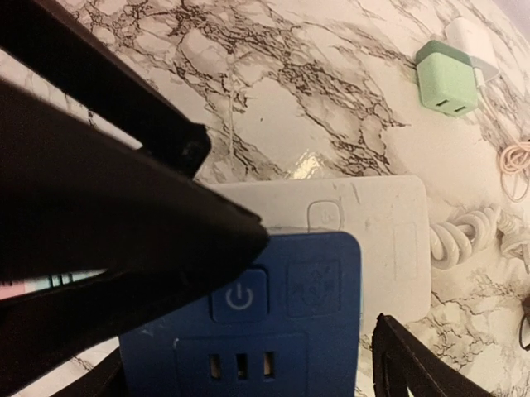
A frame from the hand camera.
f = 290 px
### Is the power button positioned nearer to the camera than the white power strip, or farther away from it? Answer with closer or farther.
closer

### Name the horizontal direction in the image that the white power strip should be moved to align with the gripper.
left

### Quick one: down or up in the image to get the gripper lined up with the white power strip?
up

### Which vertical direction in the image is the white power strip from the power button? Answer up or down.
up

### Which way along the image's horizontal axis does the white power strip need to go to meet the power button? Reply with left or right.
left

